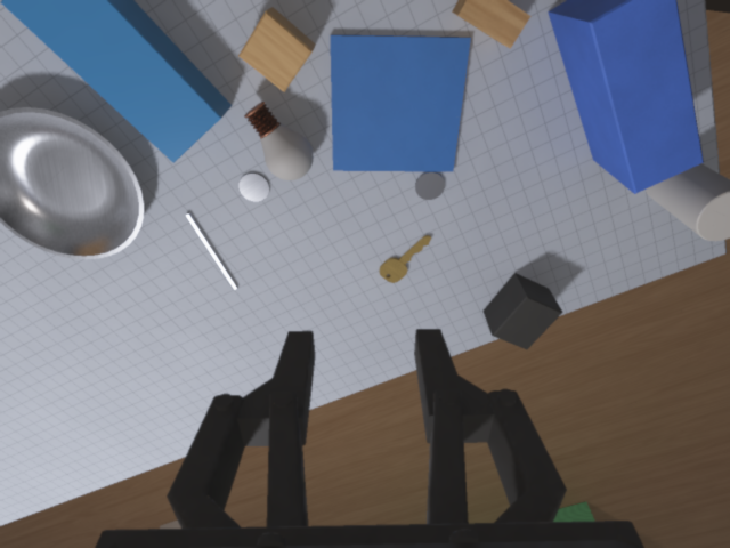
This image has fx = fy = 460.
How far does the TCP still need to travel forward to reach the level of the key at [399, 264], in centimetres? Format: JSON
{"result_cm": 21.0}

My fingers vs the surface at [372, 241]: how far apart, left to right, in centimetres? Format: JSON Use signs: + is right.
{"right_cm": 0.9}

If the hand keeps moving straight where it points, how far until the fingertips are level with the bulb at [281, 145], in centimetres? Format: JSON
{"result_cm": 18.4}

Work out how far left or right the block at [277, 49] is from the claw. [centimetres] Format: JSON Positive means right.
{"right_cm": -4.8}

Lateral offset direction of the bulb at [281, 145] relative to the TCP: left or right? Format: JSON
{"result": "left"}

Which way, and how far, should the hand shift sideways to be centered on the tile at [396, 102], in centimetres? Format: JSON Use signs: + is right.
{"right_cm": 2.3}

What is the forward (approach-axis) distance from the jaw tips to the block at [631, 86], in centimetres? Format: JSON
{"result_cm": 15.3}

